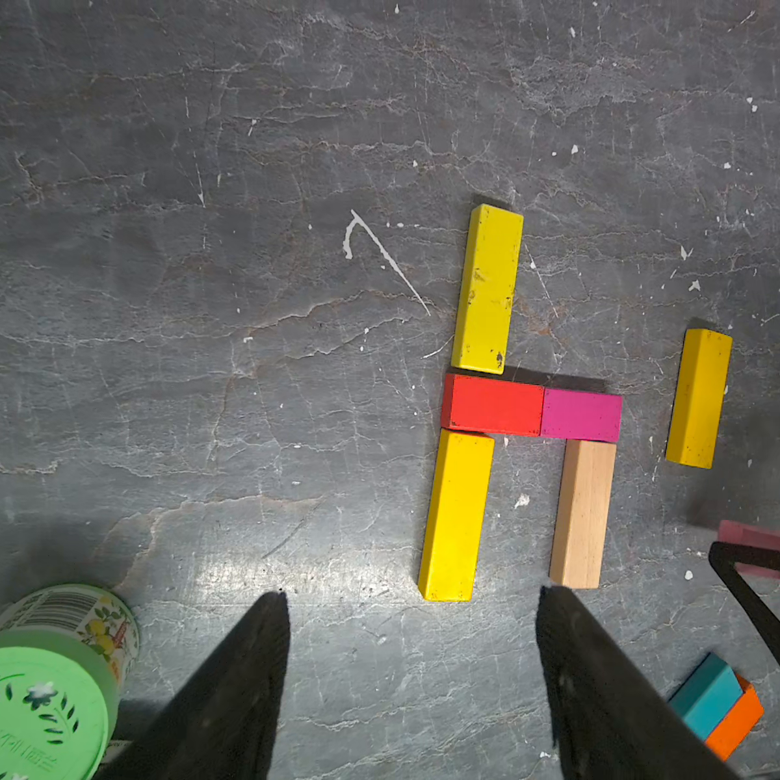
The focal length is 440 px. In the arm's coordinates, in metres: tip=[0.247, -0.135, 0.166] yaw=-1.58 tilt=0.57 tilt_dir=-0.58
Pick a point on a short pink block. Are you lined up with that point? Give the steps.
Short pink block: at (578, 415)
Going straight down, the gripper lands at: (323, 475)
Error right in the picture ~ 0.155 m
Error up in the picture ~ 0.026 m
Picture right, in the arm's axes = (cos(yaw), sin(yaw)) = (cos(-1.58), sin(-1.58)) = (-0.009, -1.000)
Picture up, in the arm's axes = (-sin(yaw), cos(yaw)) = (1.000, -0.009)
Move = error right * picture right + error up * picture up = 0.155 * (-0.009, -1.000) + 0.026 * (1.000, -0.009) = (0.025, -0.155) m
New position = tip + move = (0.247, -0.135) + (0.025, -0.155) = (0.272, -0.290) m
Distance to move = sqrt(0.025**2 + (-0.155)**2) = 0.157 m
Lined up (within 0.02 m)? 0.157 >= 0.02, so no
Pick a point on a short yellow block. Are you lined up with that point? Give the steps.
Short yellow block: at (704, 359)
Going straight down, the gripper lands at: (323, 475)
Error right in the picture ~ 0.261 m
Error up in the picture ~ 0.060 m
Picture right, in the arm's axes = (cos(yaw), sin(yaw)) = (cos(-1.58), sin(-1.58)) = (-0.009, -1.000)
Picture up, in the arm's axes = (-sin(yaw), cos(yaw)) = (1.000, -0.009)
Move = error right * picture right + error up * picture up = 0.261 * (-0.009, -1.000) + 0.060 * (1.000, -0.009) = (0.058, -0.262) m
New position = tip + move = (0.247, -0.135) + (0.058, -0.262) = (0.305, -0.397) m
Distance to move = sqrt(0.058**2 + (-0.262)**2) = 0.268 m
Lined up (within 0.02 m)? 0.268 >= 0.02, so no
